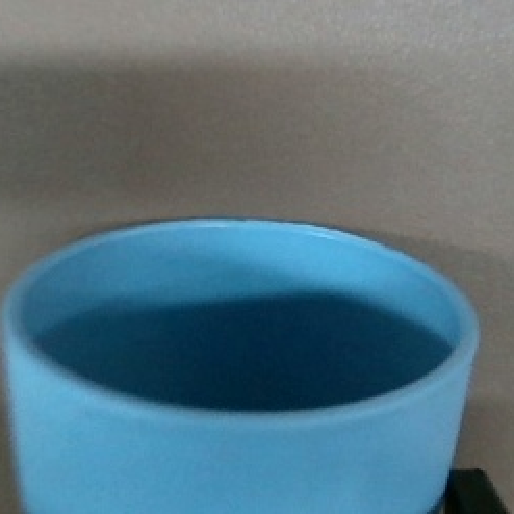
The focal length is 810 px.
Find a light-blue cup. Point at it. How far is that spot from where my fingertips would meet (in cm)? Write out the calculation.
Where the fingertips would meet: at (212, 494), depth ≈ 16.4 cm
Light-blue cup: at (240, 390), depth ≈ 18.0 cm
Forward = object depth - fingertip depth = 18.0 - 16.4 = 1.6 cm
Right of the fingertips ≈ 0.5 cm
Down from the fingertips ≈ -1.8 cm
Distance = √(forward² + right² + down²) = √(1.6² + 0.5² + (-1.8)²) = 2.5 cm
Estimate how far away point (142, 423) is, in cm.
11.0
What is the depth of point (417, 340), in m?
0.162
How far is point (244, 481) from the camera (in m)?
0.112
